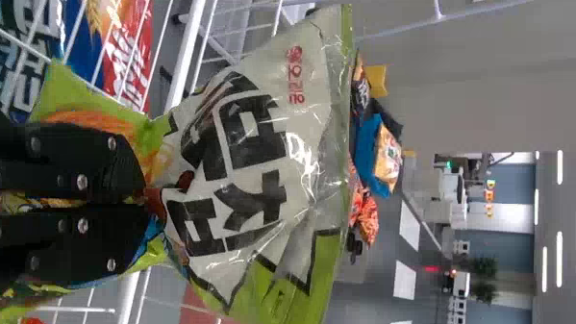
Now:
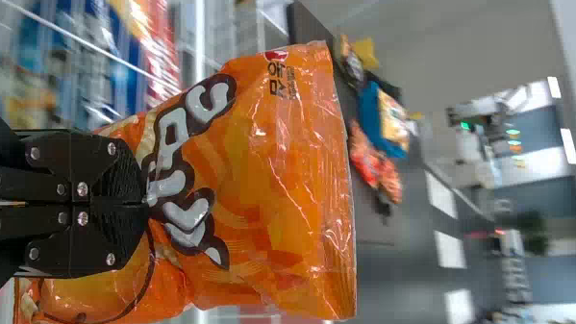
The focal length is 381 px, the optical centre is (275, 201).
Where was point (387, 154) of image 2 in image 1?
[372, 192]
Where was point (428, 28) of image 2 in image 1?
[445, 71]
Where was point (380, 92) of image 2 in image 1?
[381, 127]
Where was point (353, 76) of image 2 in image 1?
[359, 103]
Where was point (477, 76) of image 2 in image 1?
[479, 130]
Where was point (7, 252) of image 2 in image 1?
on the gripper
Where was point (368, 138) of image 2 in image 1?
[358, 173]
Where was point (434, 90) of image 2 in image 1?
[433, 133]
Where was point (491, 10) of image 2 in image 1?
[513, 71]
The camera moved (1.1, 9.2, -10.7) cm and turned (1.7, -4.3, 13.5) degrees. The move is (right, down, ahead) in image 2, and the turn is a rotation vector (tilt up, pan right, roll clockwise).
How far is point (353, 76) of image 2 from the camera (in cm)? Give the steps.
In image 1: (359, 103)
Lens distortion: small
With the camera's turn undone = (359, 103) rotated by (-1.7, 4.3, -13.5) degrees = (364, 93)
Shift in y = 93 - 76 = 17 px
Pixels from centre = 93 - 201 = -108 px
Depth = (focal length * move down - pixels from centre * move ahead) / shift = (381 * 9.2 - (-108) * (-10.7)) / 17 = (3505.2 - 1155.6) / 17 = 2349.6 / 17 = 138.2 cm
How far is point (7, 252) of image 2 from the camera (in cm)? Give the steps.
In image 1: it moves with the camera, so can't triangulate
Depth ~ 10.9 cm
